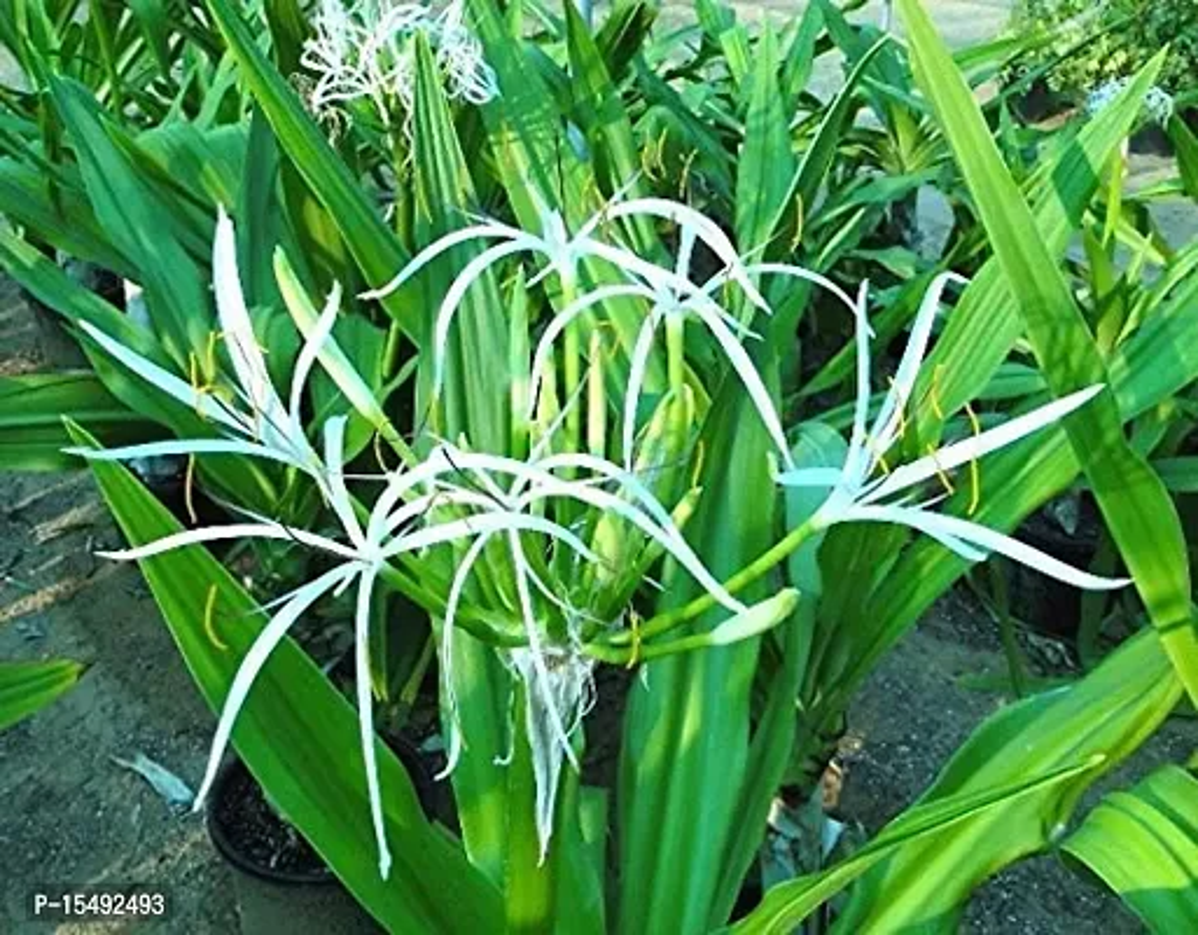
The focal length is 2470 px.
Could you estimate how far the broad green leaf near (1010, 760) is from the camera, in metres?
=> 1.480
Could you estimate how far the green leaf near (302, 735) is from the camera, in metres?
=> 1.428
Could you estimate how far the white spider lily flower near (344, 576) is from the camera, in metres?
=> 1.145
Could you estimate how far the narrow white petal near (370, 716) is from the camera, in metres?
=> 1.153
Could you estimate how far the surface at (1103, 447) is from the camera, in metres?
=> 1.438
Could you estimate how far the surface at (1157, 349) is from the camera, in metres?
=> 1.654
